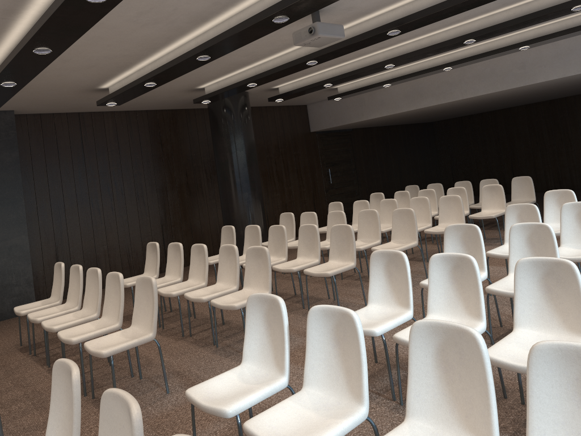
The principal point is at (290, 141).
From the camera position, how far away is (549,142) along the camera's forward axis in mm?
13435

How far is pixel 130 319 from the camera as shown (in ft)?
20.9

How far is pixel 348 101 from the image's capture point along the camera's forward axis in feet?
37.8

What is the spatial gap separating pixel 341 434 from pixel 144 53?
14.9ft

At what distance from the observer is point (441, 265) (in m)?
3.50

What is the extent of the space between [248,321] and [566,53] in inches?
283

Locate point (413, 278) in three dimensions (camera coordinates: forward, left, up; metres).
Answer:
(6.43, -1.60, -1.78)

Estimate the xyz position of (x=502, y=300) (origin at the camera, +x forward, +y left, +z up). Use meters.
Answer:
(5.07, -2.17, -1.62)

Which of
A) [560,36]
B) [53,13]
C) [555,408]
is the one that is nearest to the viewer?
[555,408]

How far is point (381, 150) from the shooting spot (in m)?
14.2

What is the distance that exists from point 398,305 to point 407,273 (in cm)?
26

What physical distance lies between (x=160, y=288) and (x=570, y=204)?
451cm

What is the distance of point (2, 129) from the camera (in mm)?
7706

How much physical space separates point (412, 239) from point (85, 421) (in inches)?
166

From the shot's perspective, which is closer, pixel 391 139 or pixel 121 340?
pixel 121 340

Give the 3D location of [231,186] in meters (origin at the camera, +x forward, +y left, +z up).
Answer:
(8.89, 1.06, -0.81)

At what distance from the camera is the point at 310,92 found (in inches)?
349

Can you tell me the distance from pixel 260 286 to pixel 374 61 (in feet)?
13.2

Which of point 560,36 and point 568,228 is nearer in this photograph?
point 568,228

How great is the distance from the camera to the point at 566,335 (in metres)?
2.81

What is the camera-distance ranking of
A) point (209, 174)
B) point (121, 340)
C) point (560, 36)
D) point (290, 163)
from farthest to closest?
point (290, 163), point (209, 174), point (560, 36), point (121, 340)

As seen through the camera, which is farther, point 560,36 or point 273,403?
point 560,36

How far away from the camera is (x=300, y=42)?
4.91m
